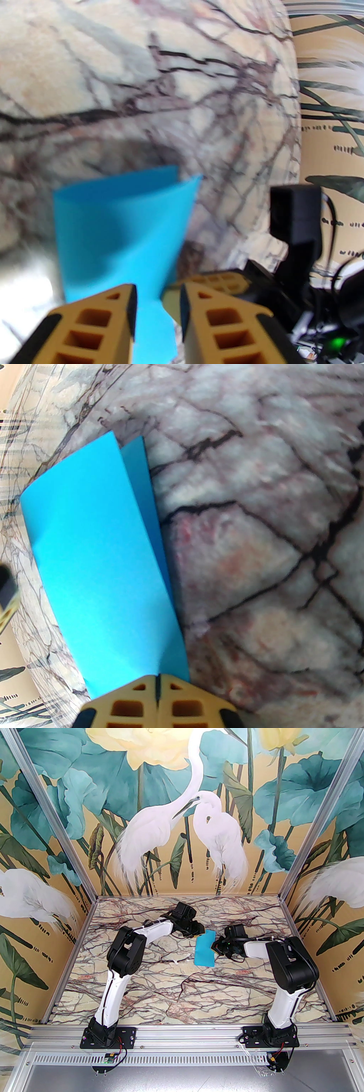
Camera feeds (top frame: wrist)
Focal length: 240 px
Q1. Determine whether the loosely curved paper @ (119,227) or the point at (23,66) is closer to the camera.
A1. the point at (23,66)

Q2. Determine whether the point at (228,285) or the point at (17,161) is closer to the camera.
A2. the point at (17,161)

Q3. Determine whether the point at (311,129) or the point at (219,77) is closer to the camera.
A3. the point at (219,77)

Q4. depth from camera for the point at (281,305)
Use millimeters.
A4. 148 mm

